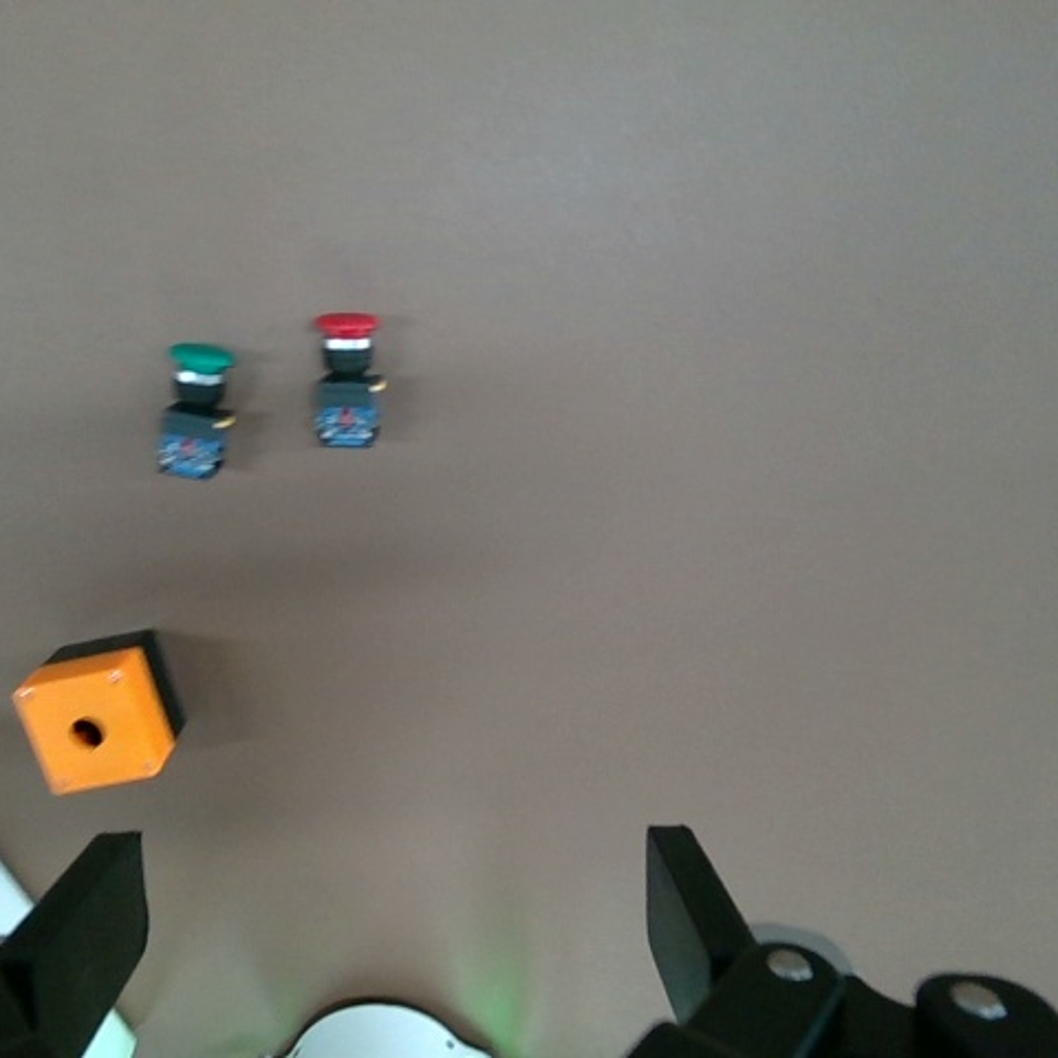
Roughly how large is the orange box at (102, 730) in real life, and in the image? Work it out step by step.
Physical span: about 8.7 cm
Opposite edges: (81, 653), (117, 783)
Span in the image = sqrt((117 - 81)^2 + (783 - 653)^2) = 135 px
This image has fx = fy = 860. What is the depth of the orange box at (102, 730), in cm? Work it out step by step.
Depth = focal length * physical span / span in the image = 860 * 8.7 / 135 = 55.4 cm
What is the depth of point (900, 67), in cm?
48.5
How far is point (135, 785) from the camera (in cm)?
62.6
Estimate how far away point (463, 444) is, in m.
0.550
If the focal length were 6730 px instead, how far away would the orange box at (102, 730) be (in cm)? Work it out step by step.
Depth = focal length * physical span / span in the image = 6730 * 8.7 / 135 = 433.7 cm
